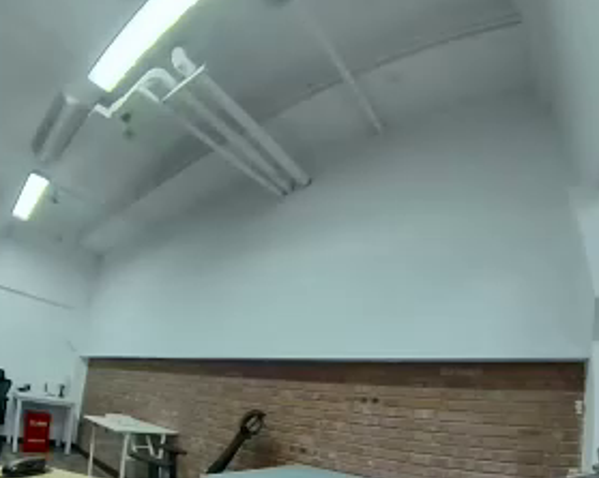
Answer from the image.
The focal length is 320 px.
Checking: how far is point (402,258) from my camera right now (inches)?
Maybe 72.4 inches.

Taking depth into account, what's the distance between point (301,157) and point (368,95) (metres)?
~0.753 metres

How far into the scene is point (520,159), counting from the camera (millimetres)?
Roughly 1719 millimetres from the viewpoint.

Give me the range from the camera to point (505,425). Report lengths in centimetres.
Roughly 120.8 centimetres.

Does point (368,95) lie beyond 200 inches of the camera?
No.

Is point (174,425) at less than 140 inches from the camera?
Yes.

